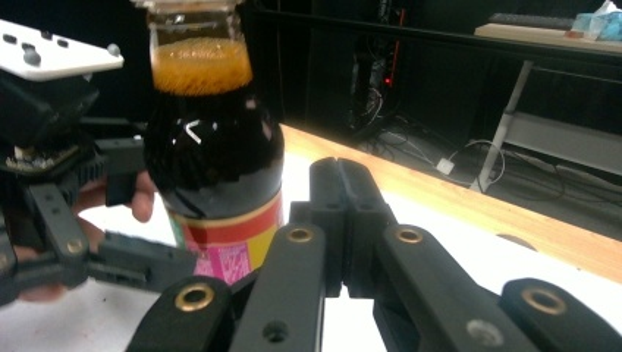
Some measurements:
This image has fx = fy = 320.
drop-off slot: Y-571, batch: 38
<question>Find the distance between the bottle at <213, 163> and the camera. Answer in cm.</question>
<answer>12.5 centimetres.</answer>
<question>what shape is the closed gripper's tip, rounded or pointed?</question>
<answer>The tip is rounded.</answer>
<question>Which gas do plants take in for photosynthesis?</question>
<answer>Plants take in carbon dioxide for photosynthesis.</answer>
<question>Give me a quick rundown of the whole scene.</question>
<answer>A black gripper reaches in over a white work surface with a wooden edge, next to a glass container of dark liquid with a colorful label. Another black mechanism and part of a hand are on the left. The background is dark, with loose cables and a shelf or table.</answer>
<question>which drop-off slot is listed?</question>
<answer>The drop-off slot is Y-571.</answer>
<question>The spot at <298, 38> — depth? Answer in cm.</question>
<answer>127.6 centimetres.</answer>
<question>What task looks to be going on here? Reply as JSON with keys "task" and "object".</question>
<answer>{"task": "handling or grasping", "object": "bottle of dark liquid"}</answer>
